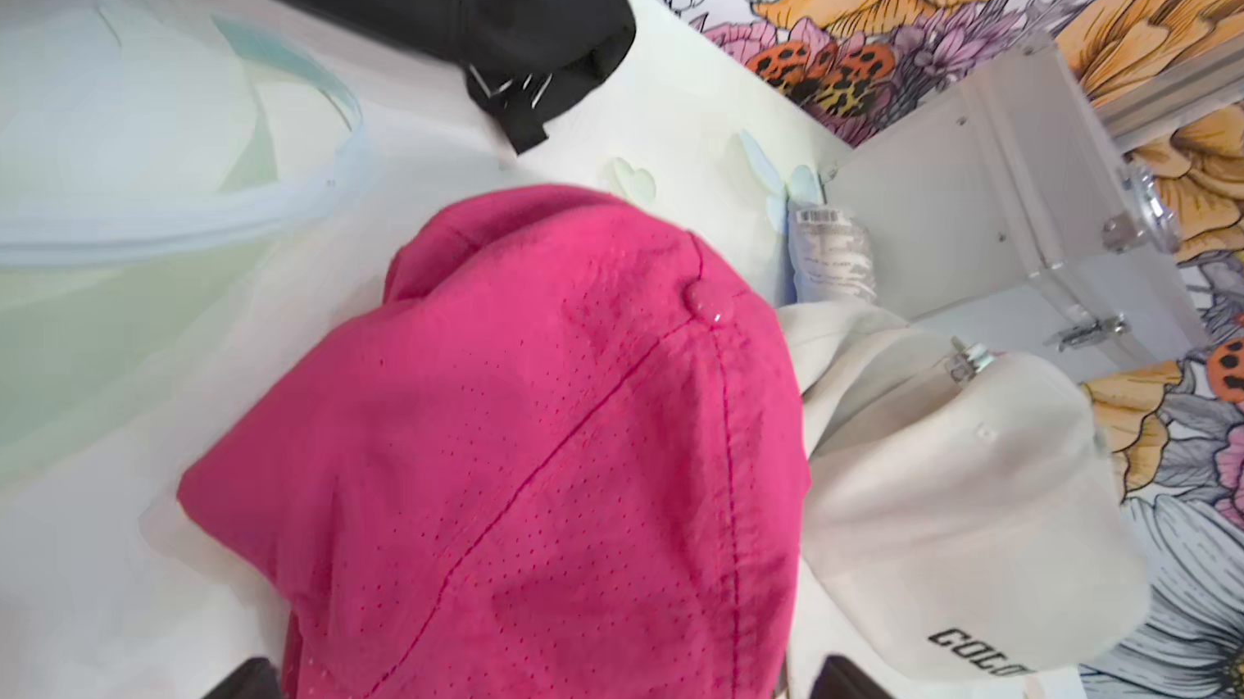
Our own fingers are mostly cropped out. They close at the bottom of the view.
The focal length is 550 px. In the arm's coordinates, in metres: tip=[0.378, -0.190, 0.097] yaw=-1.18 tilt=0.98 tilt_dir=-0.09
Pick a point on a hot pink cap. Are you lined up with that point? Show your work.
Hot pink cap: at (512, 484)
Spot straight below the gripper: (422, 662)
Gap right in the image ~ 0.016 m
Gap up in the image ~ 0.042 m
Image right, in the arm's axes = (cos(yaw), sin(yaw)) = (cos(-1.18), sin(-1.18)) = (0.381, -0.925)
Image up, in the arm's axes = (-sin(yaw), cos(yaw)) = (0.925, 0.381)
Move = gap right * image right + gap up * image up = 0.016 * (0.381, -0.925) + 0.042 * (0.925, 0.381) = (0.045, 0.001) m
Target = tip + move = (0.378, -0.190) + (0.045, 0.001) = (0.423, -0.189) m
Distance to move = sqrt(0.045**2 + 0.001**2) = 0.045 m
Lined up (within 0.02 m)? 0.045 >= 0.02, so no
